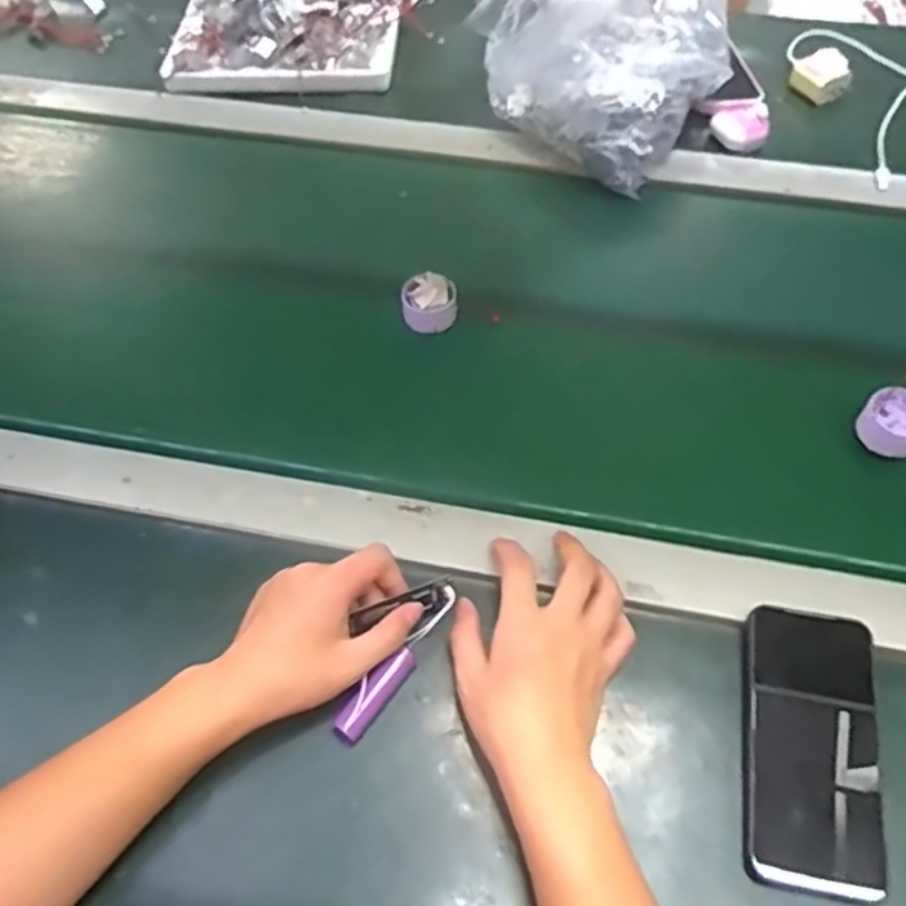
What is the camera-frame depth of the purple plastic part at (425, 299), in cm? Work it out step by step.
Opposite edges: (429, 271), (429, 334)
Actual size parallel to the image plane ≈ 5.5 cm
Size in the image = 334 − 271 = 63 px
Focal length ≈ 780 px
Distance from the camera = focal length × actual size ÷ size in the image = 780 × 5.5 ÷ 63 = 68.1 cm
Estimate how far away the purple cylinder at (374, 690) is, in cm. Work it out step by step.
Opposite edges: (409, 648), (339, 737)
Actual size parallel to the image plane ≈ 7.2 cm
Size in the image = √((409 − 339)² + (737 − 648)²) = 113 px
Distance from the camera = focal length × actual size ÷ size in the image = 780 × 7.2 ÷ 113 = 49.7 cm
